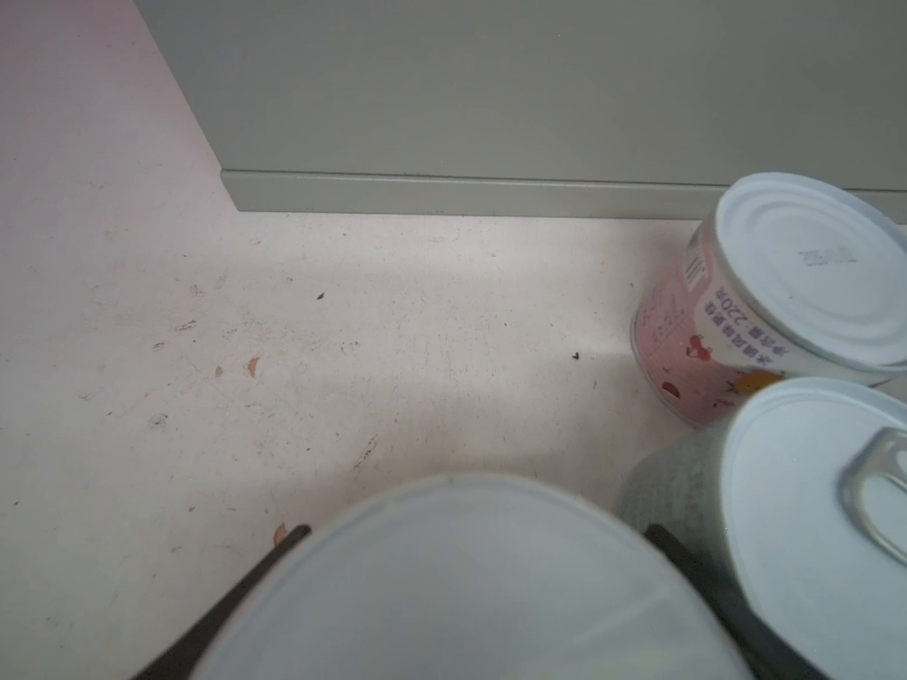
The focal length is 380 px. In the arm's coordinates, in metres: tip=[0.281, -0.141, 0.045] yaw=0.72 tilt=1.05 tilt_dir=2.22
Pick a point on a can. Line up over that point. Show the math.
Can: pixel (801, 289)
Spot straight below the gripper: (460, 565)
Error right in the picture ≈ 0.098 m
Error up in the picture ≈ 0.065 m
Picture right, in the arm's axes = (cos(yaw), sin(yaw)) = (cos(0.72), sin(0.72)) = (0.752, 0.659)
Picture up, in the arm's axes = (-sin(yaw), cos(yaw)) = (-0.659, 0.752)
Move = error right * picture right + error up * picture up = 0.098 * (0.752, 0.659) + 0.065 * (-0.659, 0.752) = (0.031, 0.113) m
Goal = tip + move = (0.281, -0.141) + (0.031, 0.113) = (0.312, -0.028) m
Length of the move = sqrt(0.031^2 + 0.113^2) = 0.117 m
Lined up before moving (within 0.02 m)? 0.117 >= 0.02, so no
